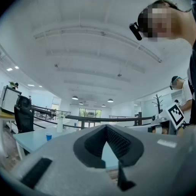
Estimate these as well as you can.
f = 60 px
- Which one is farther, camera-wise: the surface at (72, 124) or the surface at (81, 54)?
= surface at (72, 124)
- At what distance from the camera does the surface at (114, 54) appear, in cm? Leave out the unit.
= 217
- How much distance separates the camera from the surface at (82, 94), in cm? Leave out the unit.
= 648
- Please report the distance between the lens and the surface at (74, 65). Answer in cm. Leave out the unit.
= 309
